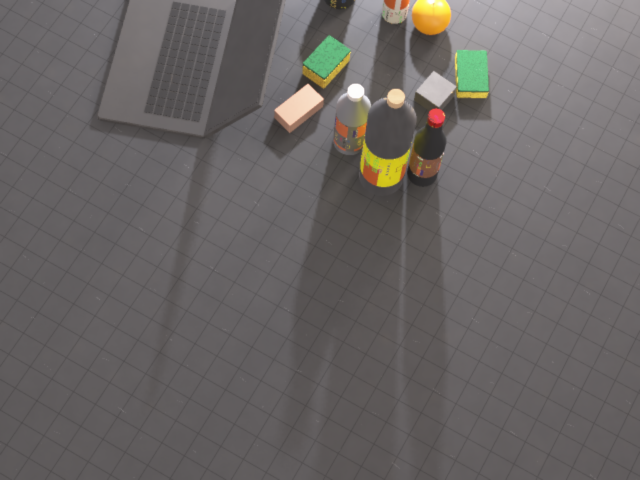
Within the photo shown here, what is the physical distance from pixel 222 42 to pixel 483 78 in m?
0.53

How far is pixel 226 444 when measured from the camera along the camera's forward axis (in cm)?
231.3

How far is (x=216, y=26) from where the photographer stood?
264.3 cm

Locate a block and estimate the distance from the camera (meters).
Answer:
(298, 108), 2.555 meters

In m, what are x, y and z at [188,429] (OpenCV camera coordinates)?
(-0.236, 0.340, 2.321)

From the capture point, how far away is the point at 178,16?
8.696ft

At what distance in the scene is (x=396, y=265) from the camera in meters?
2.46

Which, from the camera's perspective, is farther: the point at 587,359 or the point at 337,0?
the point at 337,0

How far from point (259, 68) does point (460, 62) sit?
43.3cm

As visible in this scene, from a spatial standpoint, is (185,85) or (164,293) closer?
(164,293)

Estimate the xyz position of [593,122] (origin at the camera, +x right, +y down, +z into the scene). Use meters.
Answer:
(0.550, -0.236, 2.604)

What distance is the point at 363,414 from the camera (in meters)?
2.35

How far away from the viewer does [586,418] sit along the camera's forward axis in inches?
92.85

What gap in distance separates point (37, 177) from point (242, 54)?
464mm

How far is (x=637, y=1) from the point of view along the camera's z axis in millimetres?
2724

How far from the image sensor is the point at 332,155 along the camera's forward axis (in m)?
2.55

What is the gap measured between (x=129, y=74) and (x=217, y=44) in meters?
0.19

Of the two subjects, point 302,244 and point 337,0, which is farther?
point 337,0
